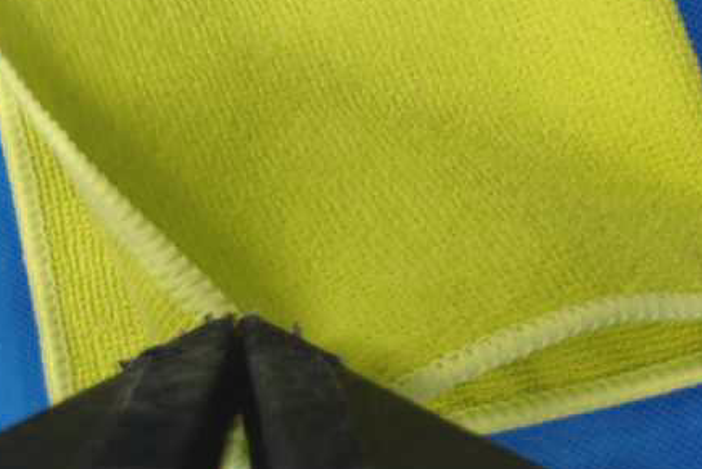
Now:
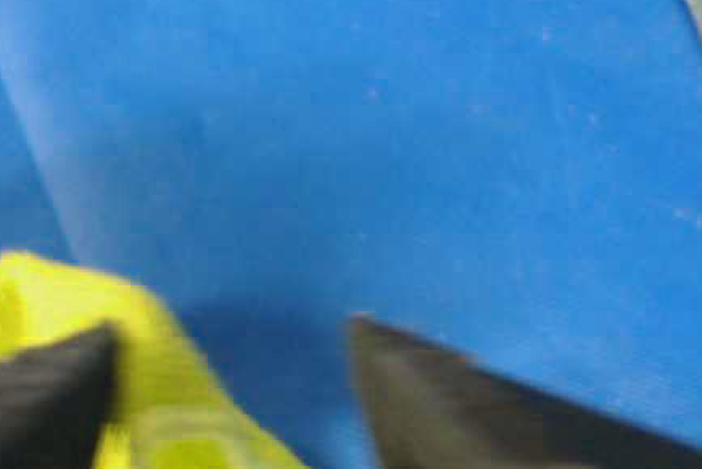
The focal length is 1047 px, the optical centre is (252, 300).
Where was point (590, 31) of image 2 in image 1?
out of view
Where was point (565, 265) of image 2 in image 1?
out of view
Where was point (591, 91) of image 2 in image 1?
out of view
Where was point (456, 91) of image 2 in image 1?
out of view
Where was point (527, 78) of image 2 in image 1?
out of view
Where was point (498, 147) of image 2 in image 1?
out of view
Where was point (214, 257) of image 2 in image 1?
out of view
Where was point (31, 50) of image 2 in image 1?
out of view
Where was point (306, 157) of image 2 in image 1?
out of view
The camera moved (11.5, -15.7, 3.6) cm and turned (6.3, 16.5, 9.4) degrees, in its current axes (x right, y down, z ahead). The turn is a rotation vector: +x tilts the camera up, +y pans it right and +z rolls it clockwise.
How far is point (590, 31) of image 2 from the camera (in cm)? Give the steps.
Match in image 1: out of view, so can't triangulate
Estimated depth ≈ 28.2 cm
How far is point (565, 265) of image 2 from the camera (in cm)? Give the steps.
Match in image 1: out of view, so can't triangulate
Estimated depth ≈ 26.3 cm
